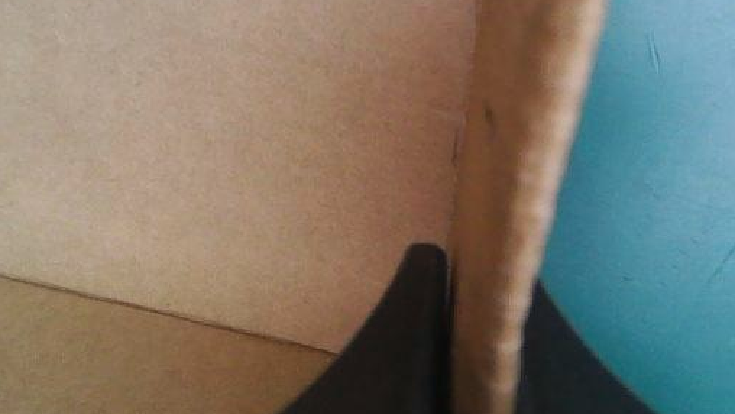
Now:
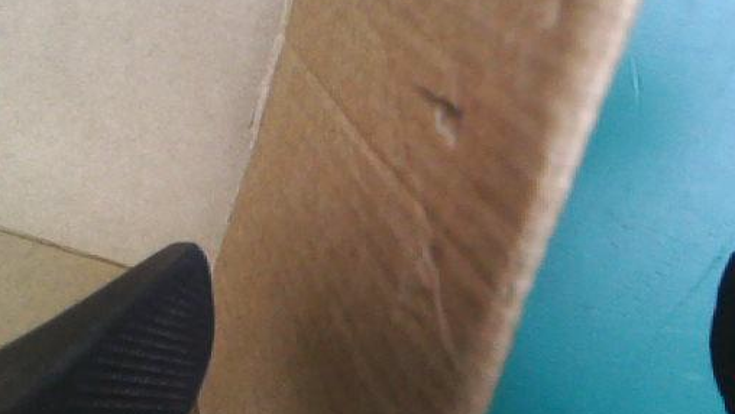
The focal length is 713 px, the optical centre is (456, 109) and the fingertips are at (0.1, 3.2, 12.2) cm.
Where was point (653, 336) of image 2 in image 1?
[693, 304]
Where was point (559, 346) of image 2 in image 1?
[603, 317]
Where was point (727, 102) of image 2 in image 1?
out of view
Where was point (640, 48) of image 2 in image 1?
[654, 23]
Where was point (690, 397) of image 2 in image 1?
out of view
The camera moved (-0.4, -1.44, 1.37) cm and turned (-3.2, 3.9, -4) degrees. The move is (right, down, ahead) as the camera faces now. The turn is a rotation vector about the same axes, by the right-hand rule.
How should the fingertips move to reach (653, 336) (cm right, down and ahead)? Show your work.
In image 1: (693, 304)
Lens distortion: small
Corrected for the turn = (693, 304) rotated by (3.2, -3.9, 4) degrees = (625, 272)
Shift in y = 272 - 336 = -64 px
Pixels from centre = 272 - 109 = 163 px
Depth = (focal length * move down - pixels from centre * move ahead) / shift = (713 * (-1.44) - 163 * 1.37) / (-64) = (-1026.72 - 223.31) / (-64) = -1250.03 / (-64) = 19.5 cm
Right of the camera = (x - centre x) * depth / focal length = (653 - 456) * 19.5 / 713 = 5.4 cm
Down from the camera = (y - centre y) * depth / focal length = (336 - 109) * 19.5 / 713 = 6.2 cm
Offset = (right, down, depth) - fingertips = (5.4, 6.2, 19.5) - (0.1, 3.2, 12.2) = (5.3, 3.0, 7.3) cm
Between the fingers? no
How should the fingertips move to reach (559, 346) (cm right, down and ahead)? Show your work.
In image 1: (603, 317)
Lens distortion: small
Corrected for the turn = (603, 317) rotated by (3.2, -3.9, 4) degrees = (538, 280)
Shift in y = 280 - 346 = -66 px
Pixels from centre = 280 - 109 = 171 px
Depth = (focal length * move down - pixels from centre * move ahead) / shift = (713 * (-1.44) - 171 * 1.37) / (-66) = (-1026.72 - 234.27) / (-66) = -1260.99 / (-66) = 19.1 cm
Right of the camera = (x - centre x) * depth / focal length = (559 - 456) * 19.1 / 713 = 2.8 cm
Down from the camera = (y - centre y) * depth / focal length = (346 - 109) * 19.1 / 713 = 6.3 cm
Offset = (right, down, depth) - fingertips = (2.8, 6.3, 19.1) - (0.1, 3.2, 12.2) = (2.7, 3.1, 6.9) cm
Between the fingers? no
